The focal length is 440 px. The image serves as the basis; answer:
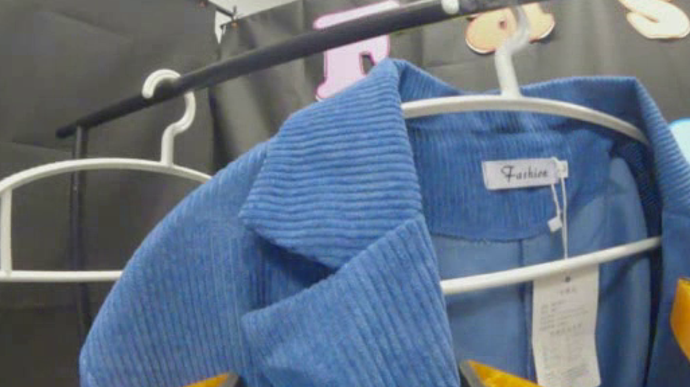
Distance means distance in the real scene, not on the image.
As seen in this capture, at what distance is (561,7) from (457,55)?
12.65 inches

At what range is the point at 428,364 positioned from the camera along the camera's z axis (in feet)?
0.408

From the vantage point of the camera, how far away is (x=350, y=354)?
0.128 metres

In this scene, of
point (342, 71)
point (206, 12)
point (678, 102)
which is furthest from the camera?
point (206, 12)

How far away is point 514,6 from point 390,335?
21.4 centimetres

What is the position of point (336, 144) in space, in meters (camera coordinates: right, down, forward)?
(-0.003, -0.020, 0.156)

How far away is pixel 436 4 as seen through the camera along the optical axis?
0.755 feet

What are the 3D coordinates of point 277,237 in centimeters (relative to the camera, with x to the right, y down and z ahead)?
(-2.4, 1.8, 15.0)

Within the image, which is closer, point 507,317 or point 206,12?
point 507,317

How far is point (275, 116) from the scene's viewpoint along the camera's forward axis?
119.3 centimetres

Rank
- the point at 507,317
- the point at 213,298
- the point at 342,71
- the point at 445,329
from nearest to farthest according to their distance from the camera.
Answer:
the point at 445,329 < the point at 213,298 < the point at 507,317 < the point at 342,71

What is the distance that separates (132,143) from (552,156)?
109.1 cm

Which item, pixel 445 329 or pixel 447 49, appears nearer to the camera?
pixel 445 329

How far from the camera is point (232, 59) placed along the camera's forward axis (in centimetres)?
30.1

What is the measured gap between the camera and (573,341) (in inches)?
8.13

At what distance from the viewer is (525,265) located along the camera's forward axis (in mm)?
206

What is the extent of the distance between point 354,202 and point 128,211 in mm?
1027

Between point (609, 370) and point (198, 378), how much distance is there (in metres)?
0.229

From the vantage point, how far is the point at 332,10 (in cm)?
124.2

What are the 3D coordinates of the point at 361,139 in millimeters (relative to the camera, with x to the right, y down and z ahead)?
(6, -22, 154)

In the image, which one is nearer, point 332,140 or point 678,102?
point 332,140

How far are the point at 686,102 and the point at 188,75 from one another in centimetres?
90.5

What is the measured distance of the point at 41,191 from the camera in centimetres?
79.9
